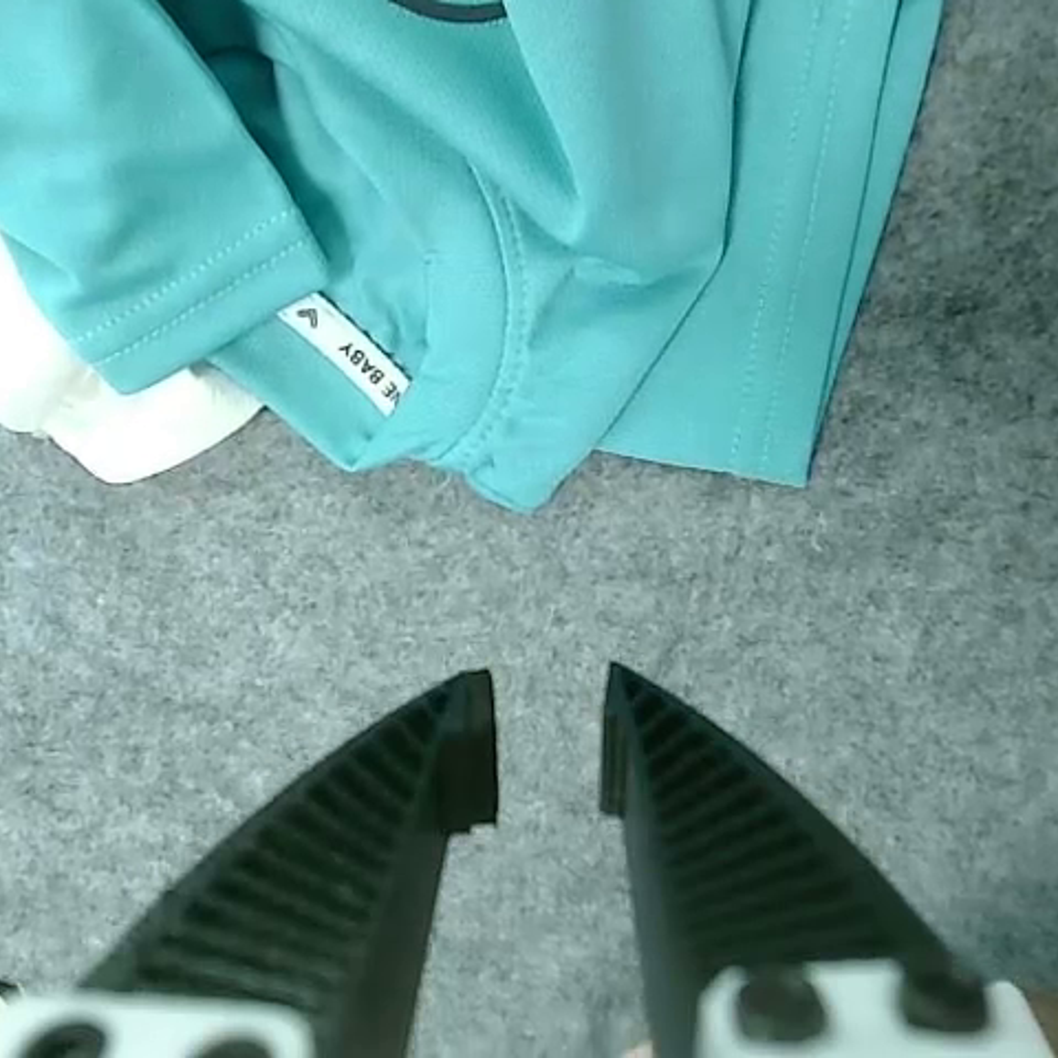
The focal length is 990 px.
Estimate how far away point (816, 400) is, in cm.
22.3
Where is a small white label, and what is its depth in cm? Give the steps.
Position in the image: (314, 318)
Edges: (298, 303), (399, 397)
Apparent size = √((399 − 298)² + (397 − 303)²) = 138 px
Actual size ≈ 3.1 cm
Depth = focal length × actual size ÷ apparent size = 990 × 3.1 ÷ 138 = 22.2 cm
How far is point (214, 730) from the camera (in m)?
0.267
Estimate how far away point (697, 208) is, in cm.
21.0
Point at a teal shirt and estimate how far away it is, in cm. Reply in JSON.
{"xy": [596, 214], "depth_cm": 19.9}
